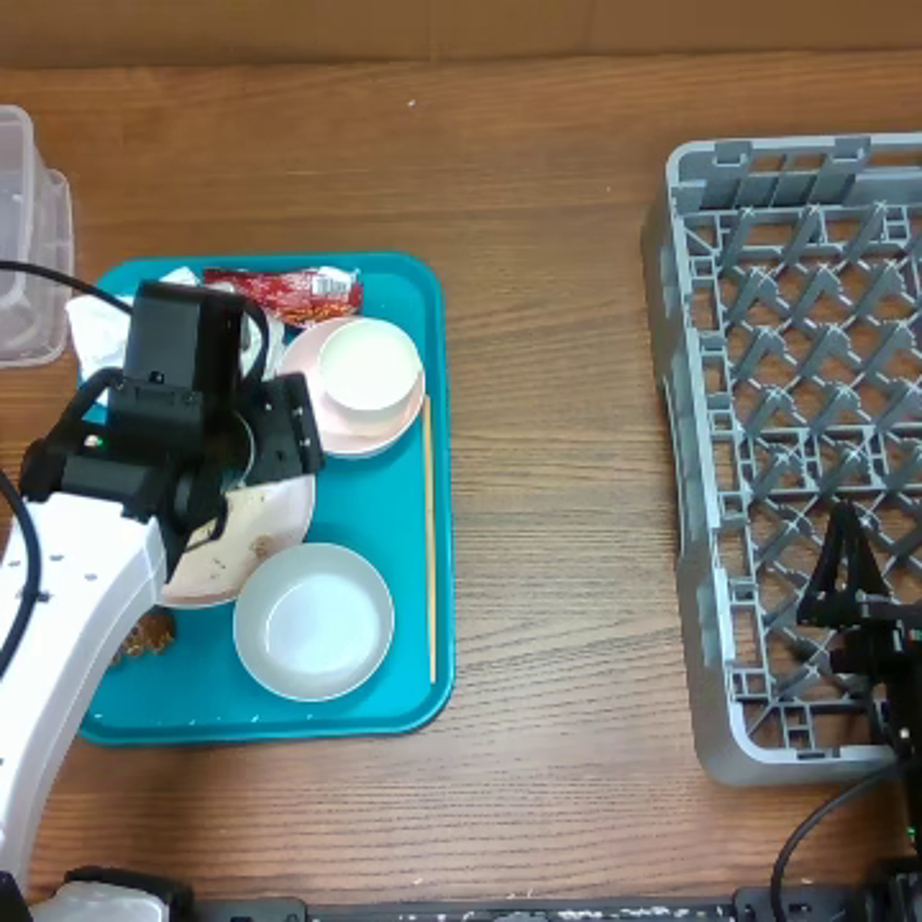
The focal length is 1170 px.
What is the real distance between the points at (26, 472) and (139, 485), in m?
0.05
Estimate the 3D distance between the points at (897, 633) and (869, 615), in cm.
1.9
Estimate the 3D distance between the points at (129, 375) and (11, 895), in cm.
28.0
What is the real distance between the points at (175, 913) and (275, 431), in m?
0.29
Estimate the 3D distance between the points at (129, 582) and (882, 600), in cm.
42.2
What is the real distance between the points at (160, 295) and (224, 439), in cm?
9.6
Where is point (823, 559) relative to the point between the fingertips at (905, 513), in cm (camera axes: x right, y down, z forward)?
-5.7, 2.8, -1.5
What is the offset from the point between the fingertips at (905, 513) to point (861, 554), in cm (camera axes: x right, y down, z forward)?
-4.5, 2.2, -5.0
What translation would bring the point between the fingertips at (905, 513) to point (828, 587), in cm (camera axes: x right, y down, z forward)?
-5.5, 4.5, -1.8
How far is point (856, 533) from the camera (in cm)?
71.0
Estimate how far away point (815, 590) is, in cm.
72.7
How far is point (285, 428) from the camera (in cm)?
73.1
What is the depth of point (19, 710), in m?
0.46
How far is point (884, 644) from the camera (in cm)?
67.3
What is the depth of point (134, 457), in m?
0.56
